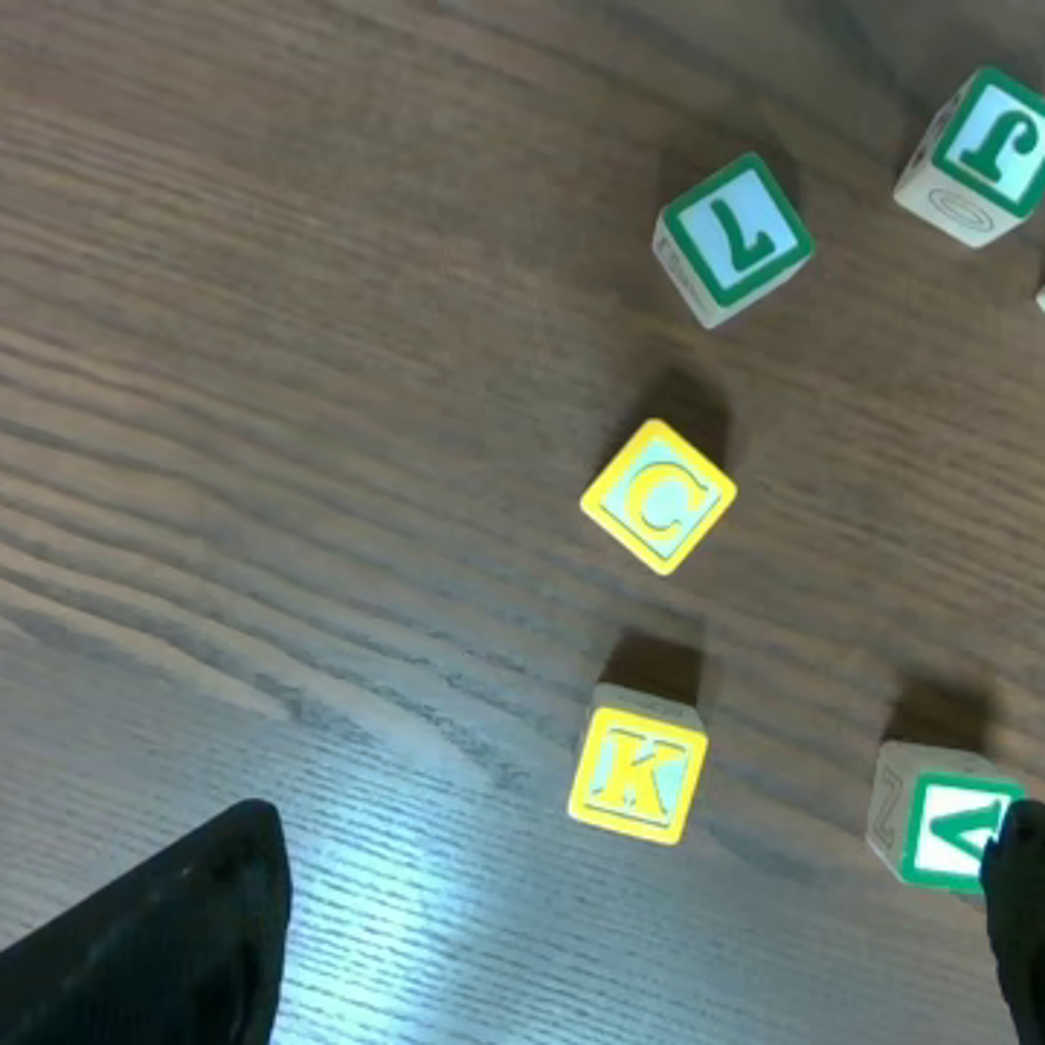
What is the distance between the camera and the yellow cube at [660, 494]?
24.0 centimeters
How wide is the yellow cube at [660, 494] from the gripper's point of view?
3.0 centimeters
